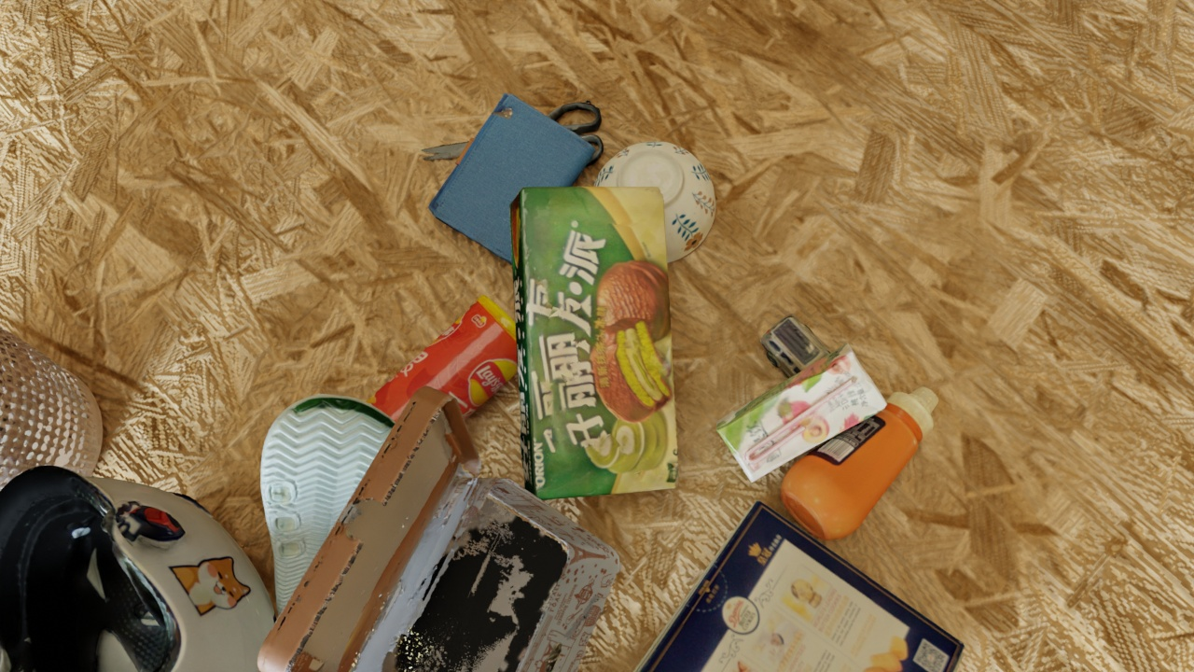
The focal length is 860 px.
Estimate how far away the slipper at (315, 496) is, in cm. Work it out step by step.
Edges: (391, 419), (277, 610)
Actual size parallel to the image plane ≈ 16.4 cm
Apparent size = sqrt((391 - 277)^2 + (610 - 419)^2) = 222 px
Distance from the camera = focal length * actual size / apparent size = 860 * 16.4 / 222 = 63.5 cm
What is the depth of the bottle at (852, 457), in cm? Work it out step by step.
Edges: (926, 387), (812, 535)
Actual size parallel to the image plane ≈ 14.6 cm
Apparent size = sqrt((926 - 812)^2 + (535 - 387)^2) = 187 px
Distance from the camera = focal length * actual size / apparent size = 860 * 14.6 / 187 = 67.1 cm
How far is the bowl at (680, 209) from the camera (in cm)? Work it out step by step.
Edges: (617, 153), (702, 242)
Actual size parallel to the image plane ≈ 10.9 cm
Apparent size = sqrt((702 - 617)^2 + (242 - 153)^2) = 123 px
Distance from the camera = focal length * actual size / apparent size = 860 * 10.9 / 123 = 76.2 cm
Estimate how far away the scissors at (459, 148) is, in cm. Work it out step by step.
Edges: (421, 150), (601, 155)
Actual size parallel to the image plane ≈ 16.9 cm
Apparent size = sqrt((601 - 421)^2 + (155 - 150)^2) = 180 px
Distance from the camera = focal length * actual size / apparent size = 860 * 16.9 / 180 = 80.7 cm
